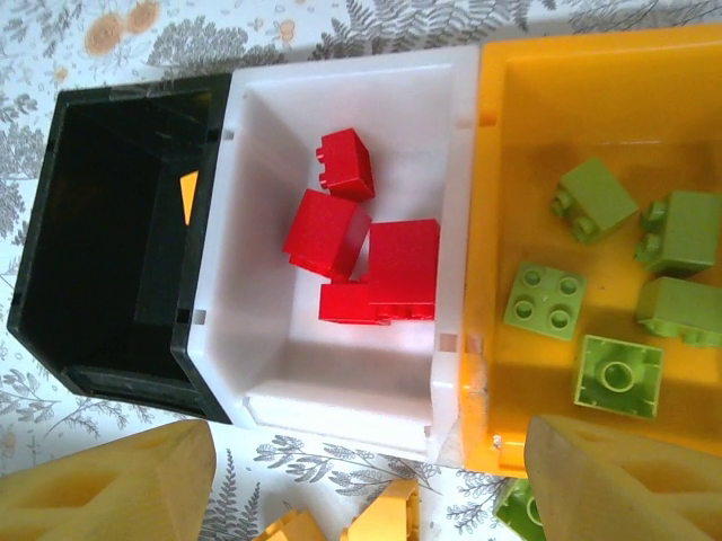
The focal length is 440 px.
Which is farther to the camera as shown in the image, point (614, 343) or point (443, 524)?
point (443, 524)

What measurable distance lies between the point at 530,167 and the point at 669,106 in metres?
0.07

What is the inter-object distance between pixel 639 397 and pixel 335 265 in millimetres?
154

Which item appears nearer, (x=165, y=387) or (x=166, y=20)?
(x=165, y=387)

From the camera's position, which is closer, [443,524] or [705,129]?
[705,129]

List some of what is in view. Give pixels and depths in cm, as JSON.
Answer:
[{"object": "white bin", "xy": [339, 395], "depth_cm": 22.4}]

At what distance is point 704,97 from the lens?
6.97 inches

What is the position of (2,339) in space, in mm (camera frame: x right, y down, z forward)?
(-287, 55, 346)

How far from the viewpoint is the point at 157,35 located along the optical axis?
352mm

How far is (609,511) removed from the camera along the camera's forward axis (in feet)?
0.21

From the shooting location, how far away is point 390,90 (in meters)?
0.20

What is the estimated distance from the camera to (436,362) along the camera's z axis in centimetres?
16.5

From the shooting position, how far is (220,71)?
32.5 cm

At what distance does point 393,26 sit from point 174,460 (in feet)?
0.95

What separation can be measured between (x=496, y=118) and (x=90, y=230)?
0.25m

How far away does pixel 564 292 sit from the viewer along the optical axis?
20.6 centimetres

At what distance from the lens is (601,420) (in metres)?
0.21

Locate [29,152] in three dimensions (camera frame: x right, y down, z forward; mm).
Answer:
(-288, -101, 374)
